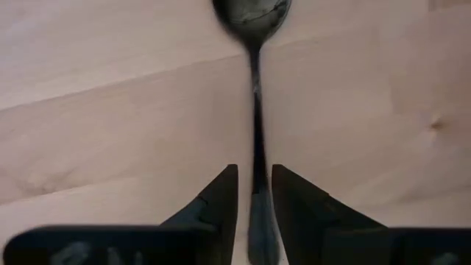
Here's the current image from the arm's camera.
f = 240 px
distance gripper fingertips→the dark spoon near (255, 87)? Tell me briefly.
51mm.
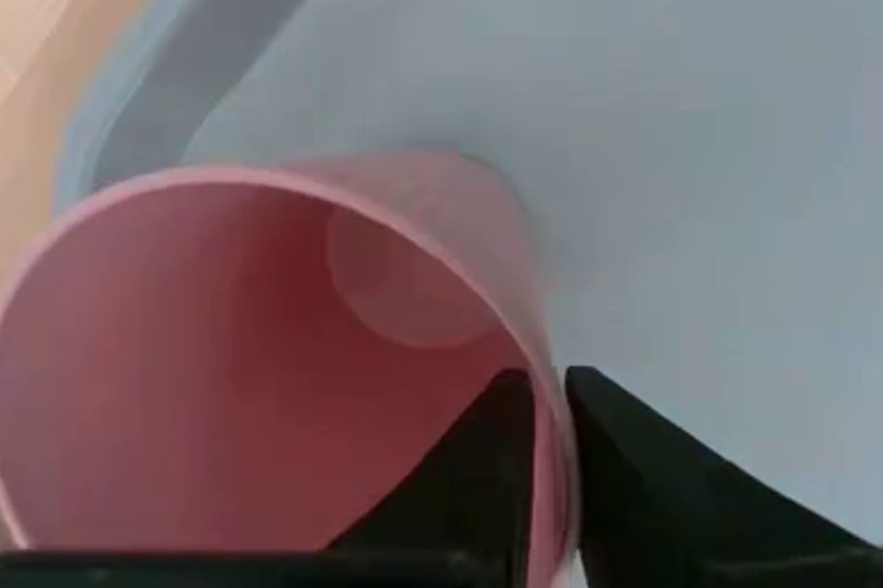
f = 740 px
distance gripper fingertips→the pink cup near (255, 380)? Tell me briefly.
61mm.
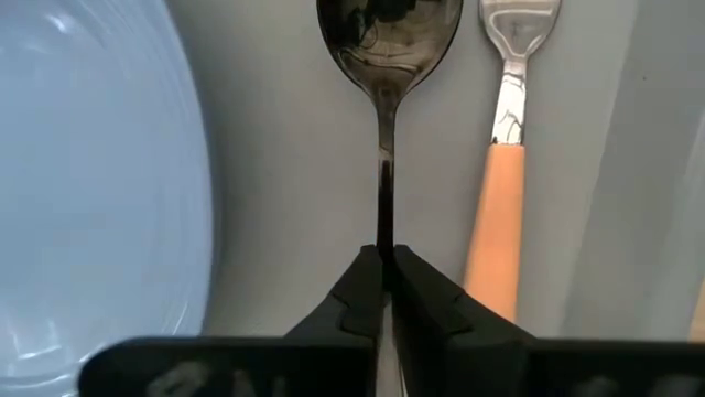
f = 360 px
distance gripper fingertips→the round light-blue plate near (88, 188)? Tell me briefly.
122mm.
